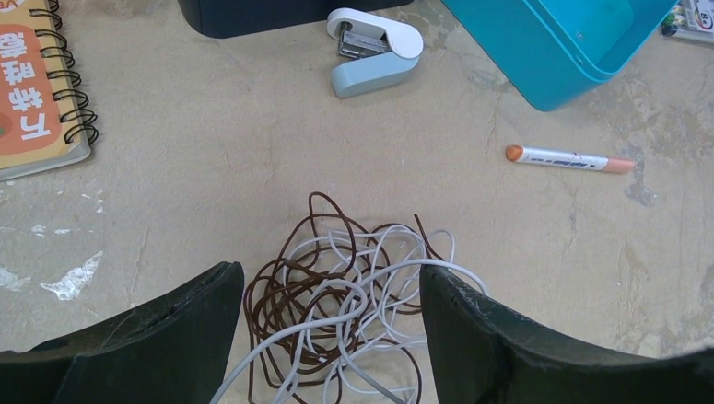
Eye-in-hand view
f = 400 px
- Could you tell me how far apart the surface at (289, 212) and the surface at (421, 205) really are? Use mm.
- 92 mm or so.
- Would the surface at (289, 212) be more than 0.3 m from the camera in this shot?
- no
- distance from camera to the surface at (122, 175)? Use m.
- Estimated at 0.223 m.
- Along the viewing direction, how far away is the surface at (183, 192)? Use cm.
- That's 23.1 cm.
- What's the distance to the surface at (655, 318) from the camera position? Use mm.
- Looks like 325 mm.
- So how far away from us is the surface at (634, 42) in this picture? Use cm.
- 31.7 cm from the camera.
